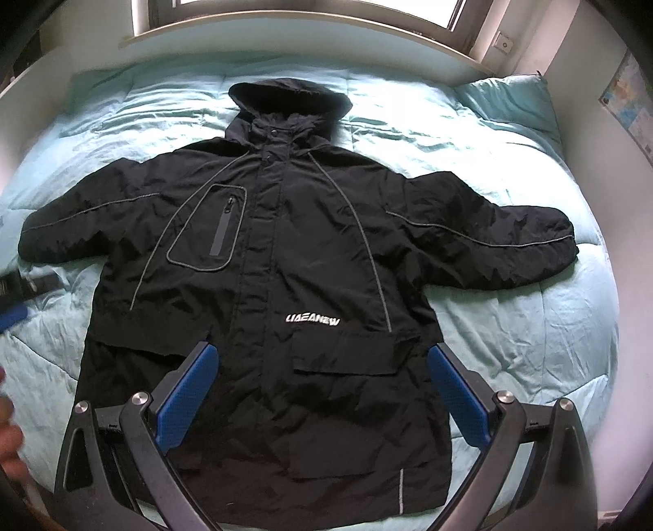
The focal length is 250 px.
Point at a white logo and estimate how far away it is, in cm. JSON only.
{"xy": [312, 318], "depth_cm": 32.6}
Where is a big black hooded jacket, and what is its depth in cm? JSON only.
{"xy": [285, 261], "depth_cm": 36.3}
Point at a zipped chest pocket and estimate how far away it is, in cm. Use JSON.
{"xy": [210, 228], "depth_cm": 36.6}
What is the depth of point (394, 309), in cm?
34.9
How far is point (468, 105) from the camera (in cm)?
60.0
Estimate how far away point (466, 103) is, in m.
0.60
